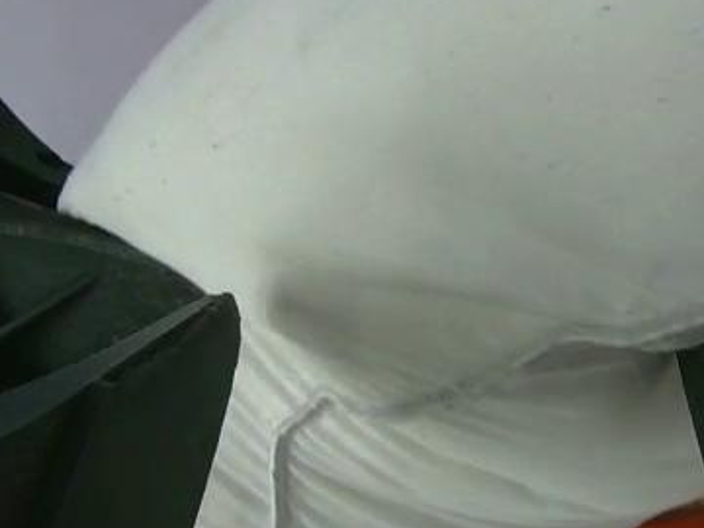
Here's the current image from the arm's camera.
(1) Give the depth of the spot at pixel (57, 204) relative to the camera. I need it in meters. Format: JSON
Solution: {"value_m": 0.221}
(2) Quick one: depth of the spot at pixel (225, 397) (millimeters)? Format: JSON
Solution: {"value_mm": 150}
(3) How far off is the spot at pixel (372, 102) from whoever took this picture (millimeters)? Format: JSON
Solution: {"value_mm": 126}
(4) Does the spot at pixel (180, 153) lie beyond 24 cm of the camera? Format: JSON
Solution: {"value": false}
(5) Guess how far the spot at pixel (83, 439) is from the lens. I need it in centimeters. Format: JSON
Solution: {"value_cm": 9.8}
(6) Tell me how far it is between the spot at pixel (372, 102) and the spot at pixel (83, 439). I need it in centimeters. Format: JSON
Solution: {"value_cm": 6.5}
